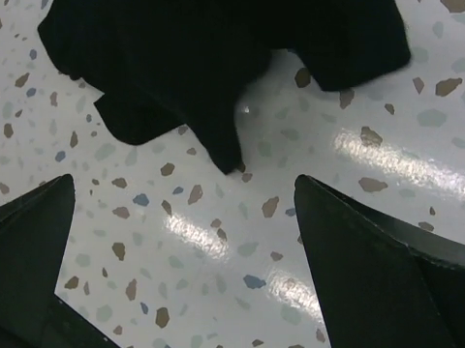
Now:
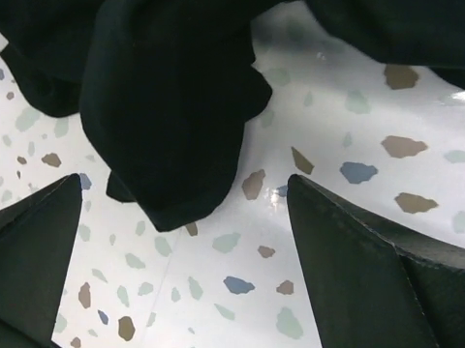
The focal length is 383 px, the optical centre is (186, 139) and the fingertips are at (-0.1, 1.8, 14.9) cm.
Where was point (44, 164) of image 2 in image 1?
[113, 186]
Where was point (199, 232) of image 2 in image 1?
[227, 240]
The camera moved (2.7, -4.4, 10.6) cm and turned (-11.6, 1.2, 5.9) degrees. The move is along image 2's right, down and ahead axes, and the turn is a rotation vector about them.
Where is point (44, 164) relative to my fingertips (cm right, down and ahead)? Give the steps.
Same point in image 1: (113, 186)
Lens distortion: small
Without the rotation = (113, 186) rotated by (11.6, -1.2, -5.9) degrees = (106, 116)
Shift in x = 106 - 44 = 62 px
Pixels from centre = 106 - 186 = -80 px
Depth = (focal length * move right - pixels from centre * move ahead) / shift = (383 * 2.7 - (-80) * 10.6) / 62 = (1034.1 - (-848)) / 62 = 1882.1 / 62 = 30.4 cm
Right of the camera ≈ -11.4 cm
Down from the camera ≈ 2.0 cm
From the fingertips = (right, down, depth) - fingertips = (-11.4, 2.0, 30.4) - (-0.1, 1.8, 14.9) = (-11.3, 0.2, 15.5) cm
Between the fingers? no
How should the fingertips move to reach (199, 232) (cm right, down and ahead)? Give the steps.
Same point in image 1: (227, 240)
Lens distortion: small
Without the rotation = (227, 240) rotated by (11.6, -1.2, -5.9) degrees = (224, 156)
Shift in y = 156 - 232 = -76 px
Pixels from centre = 156 - 139 = 17 px
Depth = (focal length * move down - pixels from centre * move ahead) / shift = (383 * (-4.4) - 17 * 10.6) / (-76) = (-1685.2 - 180.2) / (-76) = -1865.4 / (-76) = 24.5 cm
Right of the camera = (x - centre x) * depth / focal length = (199 - 186) * 24.5 / 383 = 0.8 cm
Down from the camera = (y - centre y) * depth / focal length = (232 - 139) * 24.5 / 383 = 5.9 cm
From the fingertips = (right, down, depth) - fingertips = (0.8, 5.9, 24.5) - (-0.1, 1.8, 14.9) = (0.9, 4.1, 9.6) cm
Between the fingers? no
